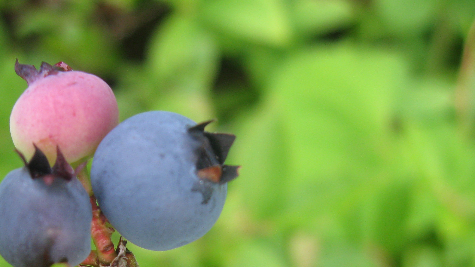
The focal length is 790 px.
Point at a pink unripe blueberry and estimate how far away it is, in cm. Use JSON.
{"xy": [61, 112], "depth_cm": 5.5}
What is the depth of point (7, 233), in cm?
5.1
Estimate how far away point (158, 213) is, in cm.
5.2
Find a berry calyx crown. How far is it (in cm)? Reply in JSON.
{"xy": [213, 154], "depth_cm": 5.4}
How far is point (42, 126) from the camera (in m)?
0.055
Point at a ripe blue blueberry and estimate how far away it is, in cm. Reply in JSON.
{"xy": [161, 178], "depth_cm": 5.2}
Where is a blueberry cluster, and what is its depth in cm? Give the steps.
Pixel: (124, 178)
Opposite edges: (11, 171), (235, 174)
Size in pixels = sqrt((235 - 11)**2 + (174 - 171)**2) = 224 px
Physical size ~ 1.5 cm
Distance = focal length * physical size / size in pixels = 790 * 1.5 / 224 = 5.3 cm
